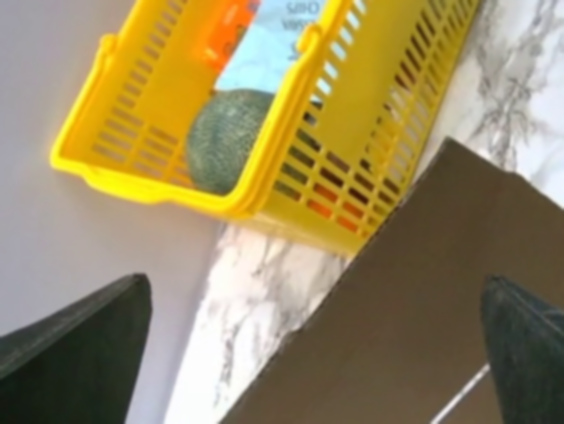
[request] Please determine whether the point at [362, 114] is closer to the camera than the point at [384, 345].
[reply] no
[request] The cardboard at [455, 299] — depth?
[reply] 197 mm
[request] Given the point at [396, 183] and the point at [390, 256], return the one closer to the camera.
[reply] the point at [390, 256]
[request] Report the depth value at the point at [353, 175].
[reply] 546 mm
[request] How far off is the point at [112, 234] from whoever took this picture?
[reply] 703 mm
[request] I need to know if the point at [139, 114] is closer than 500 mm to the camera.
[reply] no
